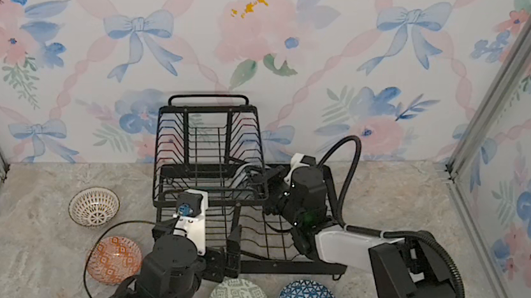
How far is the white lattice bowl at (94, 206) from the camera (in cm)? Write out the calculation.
Physical size ≈ 11.7 cm
Endpoints: (68, 206), (120, 206)
Apparent size = 120 − 68 = 52 px
Focal length ≈ 480 px
Depth = focal length × physical size ÷ apparent size = 480 × 11.7 ÷ 52 = 108.0 cm
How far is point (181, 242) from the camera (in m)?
0.606
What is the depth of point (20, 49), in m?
1.007
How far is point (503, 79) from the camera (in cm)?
102.6
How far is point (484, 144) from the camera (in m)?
1.151
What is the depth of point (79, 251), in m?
1.065
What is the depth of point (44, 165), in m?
1.230
